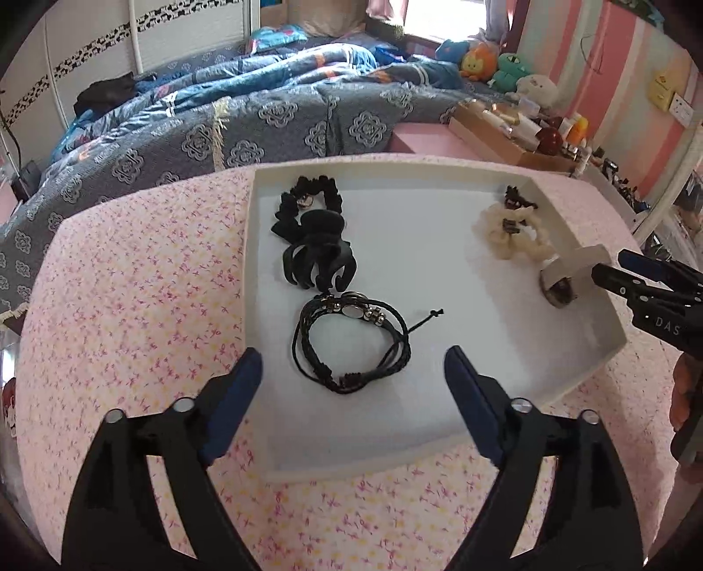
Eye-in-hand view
Q: Point (512, 406) or the rumpled blue quilt seen at (302, 67), which one's closer?
[A] the rumpled blue quilt seen at (302, 67) [B] point (512, 406)
A: [B]
Q: Can you tell if point (144, 222) is more than 0.09 m away from the camera?
[A] No [B] Yes
A: [B]
Q: Quick one: depth of point (324, 253)?
[A] 0.177 m [B] 0.250 m
A: [A]
Q: So how far away from us is point (561, 338) in this picture?
[A] 0.134 m [B] 0.266 m [C] 0.189 m [D] 0.095 m
A: [C]
Q: Work out whether point (190, 303) or point (312, 49) is the more distant one.
[A] point (190, 303) [B] point (312, 49)
A: [B]
Q: Estimate depth: point (317, 202).
[A] 0.475 m [B] 0.235 m
A: [B]
